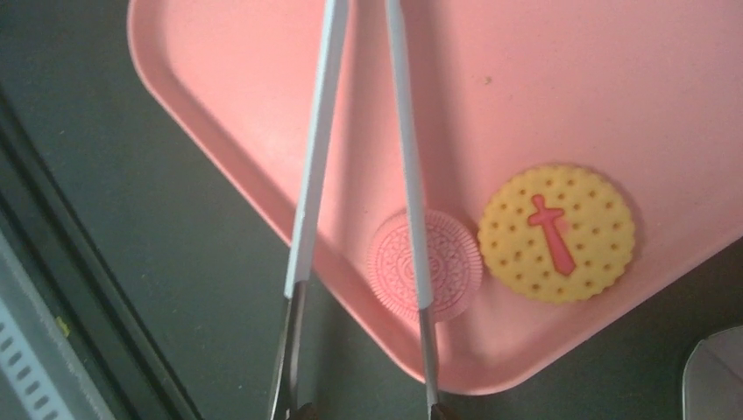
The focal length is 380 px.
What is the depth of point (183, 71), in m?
0.171
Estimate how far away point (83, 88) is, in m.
0.194
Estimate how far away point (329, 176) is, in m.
0.156
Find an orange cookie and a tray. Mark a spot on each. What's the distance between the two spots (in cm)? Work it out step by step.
Orange cookie: pixel (555, 235), depth ≈ 12.7 cm
Tray: pixel (591, 83), depth ≈ 12.2 cm
Difference in the image plane ≈ 5.1 cm
Depth difference = 12.7 - 12.2 = 0.5 cm
Straight-line distance = √(difference in the image plane² + depth difference²) = √(5.1² + 0.5²) = 5.1 cm
